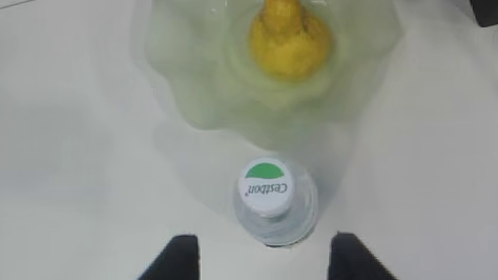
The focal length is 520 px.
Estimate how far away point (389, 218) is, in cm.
44.7
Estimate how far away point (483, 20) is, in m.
0.47
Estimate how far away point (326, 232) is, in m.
0.45
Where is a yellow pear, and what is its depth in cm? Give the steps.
Position in the image: (288, 39)
Endpoints: (260, 11), (316, 70)
Size in pixels = sqrt((316 - 260)^2 + (70 - 11)^2) = 81 px
Physical size: about 7.1 cm
Distance from the camera = focal length * physical size / size in pixels = 520 * 7.1 / 81 = 45.6 cm
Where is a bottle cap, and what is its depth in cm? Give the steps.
Position in the image: (267, 179)
Endpoints: (266, 158), (266, 217)
Size in pixels = 217 - 158 = 59 px
Physical size: about 3.3 cm
Distance from the camera = focal length * physical size / size in pixels = 520 * 3.3 / 59 = 29.1 cm
